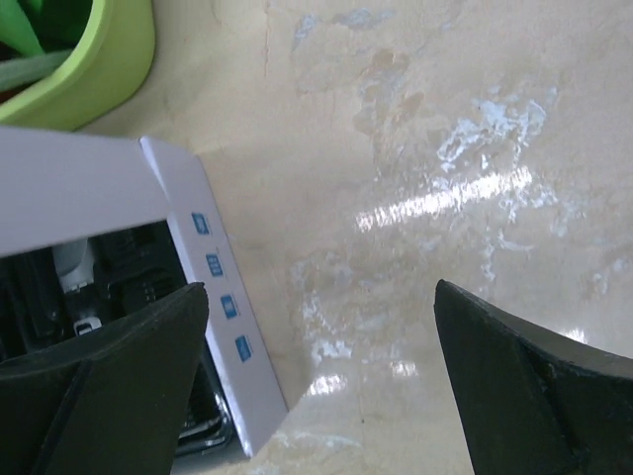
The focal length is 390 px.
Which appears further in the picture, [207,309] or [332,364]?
[332,364]

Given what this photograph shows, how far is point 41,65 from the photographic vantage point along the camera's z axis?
0.226m

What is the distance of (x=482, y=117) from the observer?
0.248 meters

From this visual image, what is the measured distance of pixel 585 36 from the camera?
0.233 metres

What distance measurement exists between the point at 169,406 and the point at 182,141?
0.239 meters

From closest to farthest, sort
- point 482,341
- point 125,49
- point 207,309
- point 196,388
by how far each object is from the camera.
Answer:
point 482,341, point 207,309, point 196,388, point 125,49

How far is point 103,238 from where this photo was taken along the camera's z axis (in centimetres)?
25.8

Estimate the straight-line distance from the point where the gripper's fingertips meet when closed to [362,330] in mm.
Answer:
129

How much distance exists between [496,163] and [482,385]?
0.591ft

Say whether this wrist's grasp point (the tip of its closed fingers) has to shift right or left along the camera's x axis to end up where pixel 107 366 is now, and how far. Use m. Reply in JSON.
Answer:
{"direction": "left", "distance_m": 0.043}

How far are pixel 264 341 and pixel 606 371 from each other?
0.246 meters

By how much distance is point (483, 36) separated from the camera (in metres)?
0.248

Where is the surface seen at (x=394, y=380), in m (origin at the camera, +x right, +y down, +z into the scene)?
(0.047, 0.093, 0.263)

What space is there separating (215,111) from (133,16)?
7.9 centimetres

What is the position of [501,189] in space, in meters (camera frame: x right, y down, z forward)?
(0.113, -0.034, 0.245)

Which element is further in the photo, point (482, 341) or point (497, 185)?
point (497, 185)

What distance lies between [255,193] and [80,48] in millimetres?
136

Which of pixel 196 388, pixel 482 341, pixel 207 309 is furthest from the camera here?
pixel 196 388

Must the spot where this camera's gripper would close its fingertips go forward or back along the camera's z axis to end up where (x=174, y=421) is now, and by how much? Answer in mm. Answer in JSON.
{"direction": "back", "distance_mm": 34}

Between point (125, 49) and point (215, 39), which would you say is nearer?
point (125, 49)

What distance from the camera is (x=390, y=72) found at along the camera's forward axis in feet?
0.861

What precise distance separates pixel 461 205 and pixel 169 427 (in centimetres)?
20.9

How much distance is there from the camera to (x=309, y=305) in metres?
0.278

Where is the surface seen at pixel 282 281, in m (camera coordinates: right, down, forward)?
(-0.030, 0.027, 0.282)

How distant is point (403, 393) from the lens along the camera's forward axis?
0.261 m

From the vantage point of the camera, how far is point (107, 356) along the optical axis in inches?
3.13

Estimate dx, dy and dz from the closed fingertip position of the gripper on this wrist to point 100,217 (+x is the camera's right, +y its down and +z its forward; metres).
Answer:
(-0.104, -0.030, 0.032)
